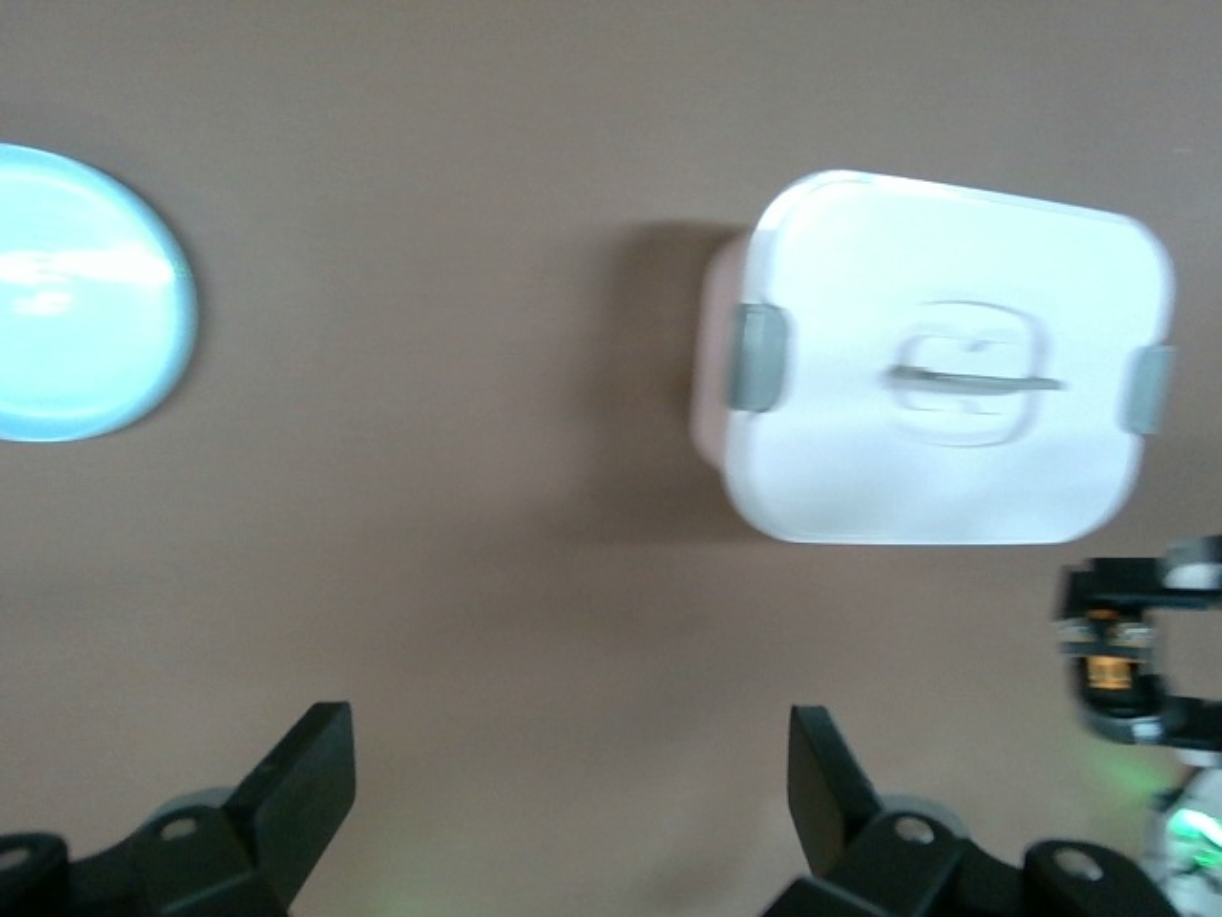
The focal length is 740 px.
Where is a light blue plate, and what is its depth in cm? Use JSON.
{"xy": [96, 277], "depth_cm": 48.5}
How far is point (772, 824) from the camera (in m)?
0.72
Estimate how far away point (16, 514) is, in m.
0.51
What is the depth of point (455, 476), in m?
0.58
